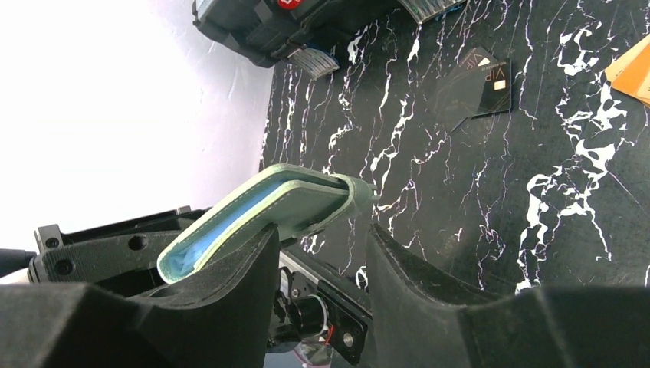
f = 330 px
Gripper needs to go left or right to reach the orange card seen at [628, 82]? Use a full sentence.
The lateral correction needed for the orange card seen at [628, 82] is to the right.
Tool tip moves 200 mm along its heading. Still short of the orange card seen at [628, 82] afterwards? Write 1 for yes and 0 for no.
0
